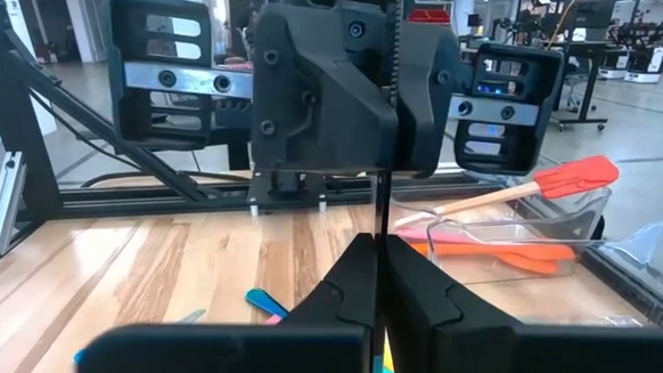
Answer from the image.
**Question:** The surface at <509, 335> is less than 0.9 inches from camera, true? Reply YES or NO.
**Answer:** NO

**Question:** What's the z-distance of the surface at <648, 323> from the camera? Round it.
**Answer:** 14 inches

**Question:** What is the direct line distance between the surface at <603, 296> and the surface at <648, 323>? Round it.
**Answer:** 2 inches

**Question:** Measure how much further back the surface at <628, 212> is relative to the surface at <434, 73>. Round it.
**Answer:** 88 inches

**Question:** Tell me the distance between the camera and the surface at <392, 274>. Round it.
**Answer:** 3 inches

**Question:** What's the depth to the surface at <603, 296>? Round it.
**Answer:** 16 inches

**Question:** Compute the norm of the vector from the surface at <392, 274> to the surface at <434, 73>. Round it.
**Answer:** 4 inches

